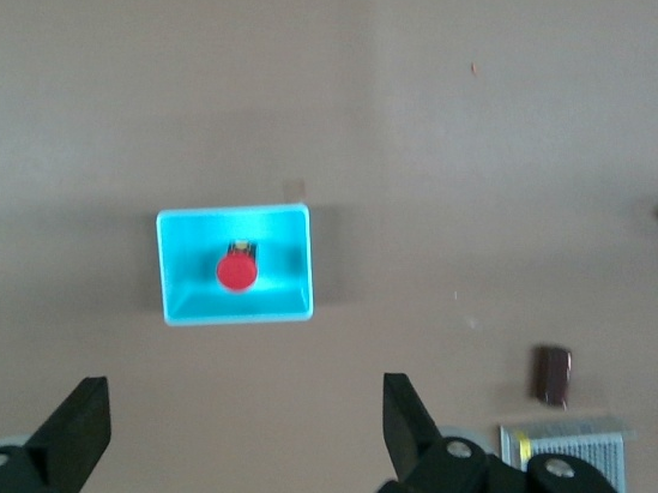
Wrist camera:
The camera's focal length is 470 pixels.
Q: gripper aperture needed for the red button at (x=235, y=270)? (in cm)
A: 3.7
